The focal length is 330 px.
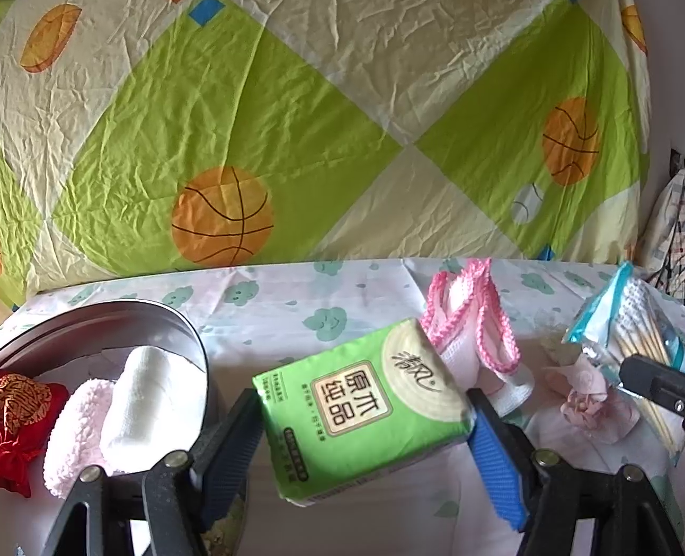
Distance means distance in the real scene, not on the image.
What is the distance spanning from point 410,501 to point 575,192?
1.776ft

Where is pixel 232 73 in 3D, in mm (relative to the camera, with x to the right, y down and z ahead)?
(-137, -254, 324)

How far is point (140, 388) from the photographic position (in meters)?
0.142

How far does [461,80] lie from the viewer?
1.155 feet

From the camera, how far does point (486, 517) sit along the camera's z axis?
12.5 centimetres

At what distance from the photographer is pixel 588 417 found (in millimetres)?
158

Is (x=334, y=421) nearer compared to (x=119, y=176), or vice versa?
(x=334, y=421)

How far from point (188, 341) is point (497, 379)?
0.217 metres

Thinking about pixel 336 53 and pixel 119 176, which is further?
pixel 119 176

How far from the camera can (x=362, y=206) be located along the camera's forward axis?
43.9 centimetres

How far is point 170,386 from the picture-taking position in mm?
167

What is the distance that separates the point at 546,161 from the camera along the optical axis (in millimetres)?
419

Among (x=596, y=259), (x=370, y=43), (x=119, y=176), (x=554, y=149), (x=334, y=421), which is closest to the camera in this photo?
(x=334, y=421)

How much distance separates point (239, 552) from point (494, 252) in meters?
0.508

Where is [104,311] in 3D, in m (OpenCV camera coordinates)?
(-0.212, 0.024, 0.230)

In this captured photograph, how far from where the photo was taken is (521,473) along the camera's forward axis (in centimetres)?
6.0

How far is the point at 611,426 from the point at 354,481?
0.222 meters
